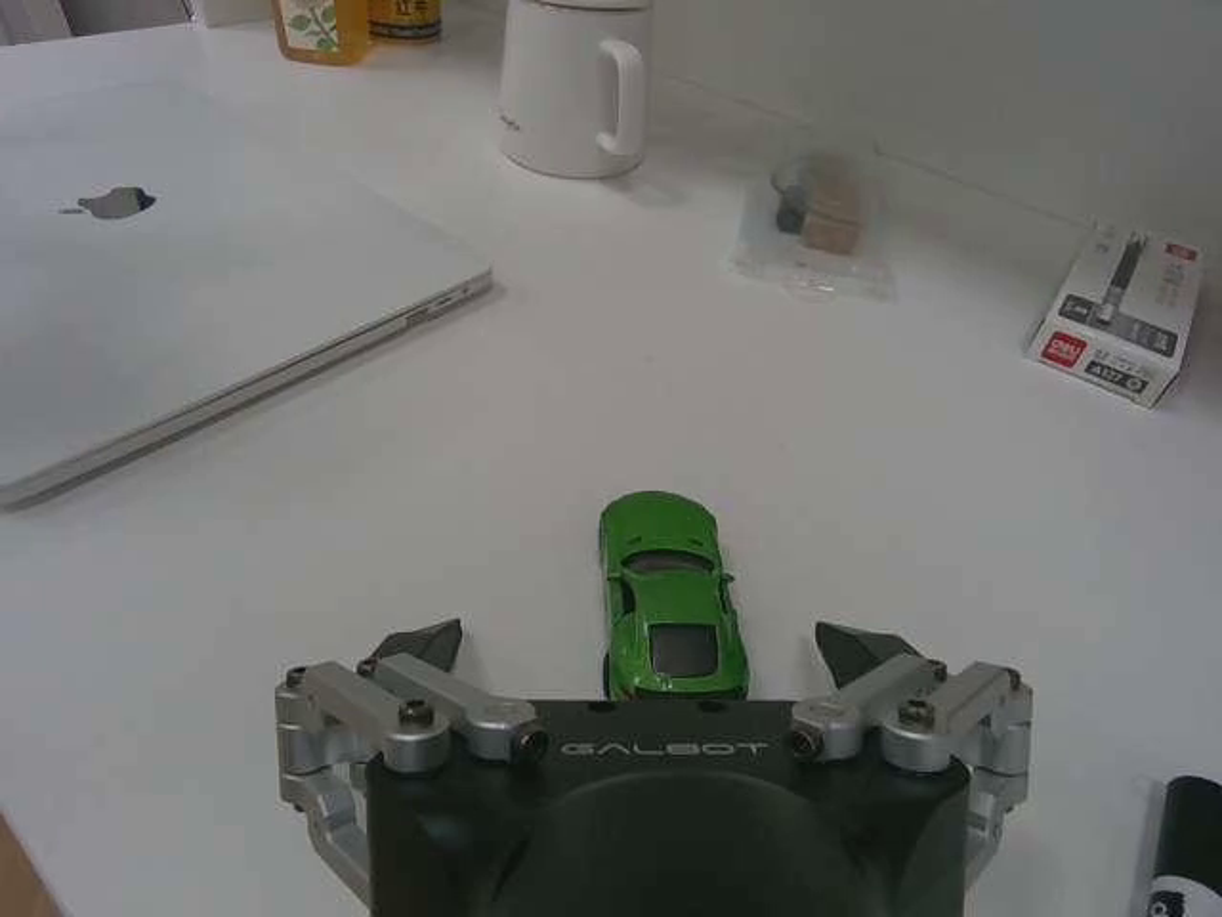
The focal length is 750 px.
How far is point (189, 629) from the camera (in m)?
0.212
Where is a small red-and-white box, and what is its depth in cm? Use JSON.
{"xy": [1129, 314], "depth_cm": 34.9}
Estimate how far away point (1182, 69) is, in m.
0.406
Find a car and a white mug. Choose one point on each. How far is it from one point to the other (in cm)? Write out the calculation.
Car: at (671, 598), depth ≈ 20.7 cm
White mug: at (568, 85), depth ≈ 41.1 cm
Difference across the image ≈ 24.9 cm
Depth difference = 41.1 - 20.7 = 20.4 cm
Distance = √(difference across the image² + depth difference²) = √(24.9² + 20.4²) = 32.2 cm
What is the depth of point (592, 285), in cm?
36.6
